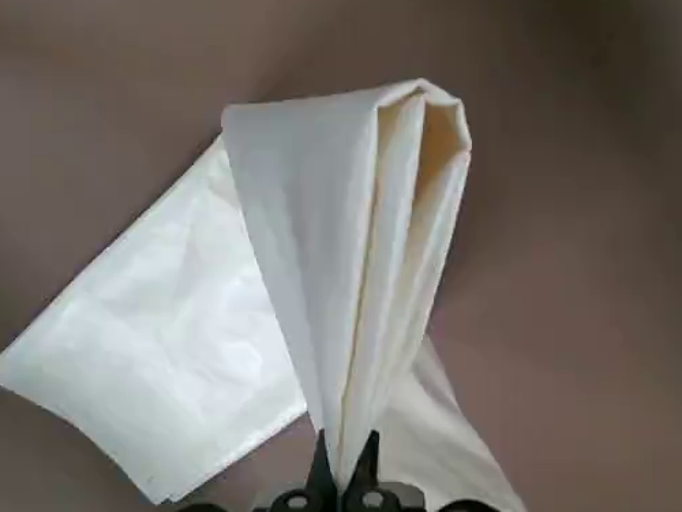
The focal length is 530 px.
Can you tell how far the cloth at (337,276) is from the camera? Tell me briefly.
It's about 13.4cm away.
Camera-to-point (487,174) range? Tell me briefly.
That's 44.1cm.
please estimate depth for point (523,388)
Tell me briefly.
It's roughly 50.4cm from the lens.
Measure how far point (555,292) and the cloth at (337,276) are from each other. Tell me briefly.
38.9cm
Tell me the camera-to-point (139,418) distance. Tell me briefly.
The depth is 56.3cm.
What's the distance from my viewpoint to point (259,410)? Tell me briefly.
Point (259,410) sits about 53.9cm away.
